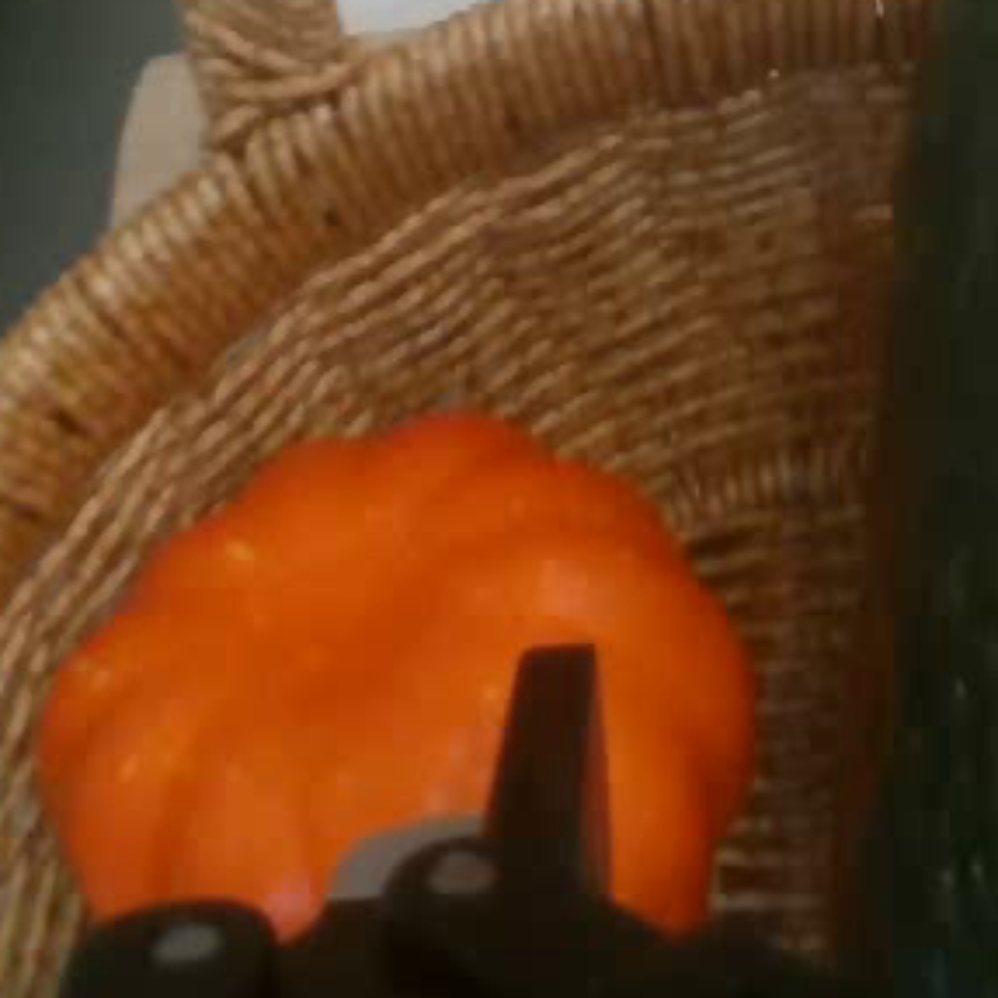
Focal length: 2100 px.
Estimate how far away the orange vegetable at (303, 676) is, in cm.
23.3
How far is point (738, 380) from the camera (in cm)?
28.3
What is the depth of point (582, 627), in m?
0.226
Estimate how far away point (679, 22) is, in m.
0.242
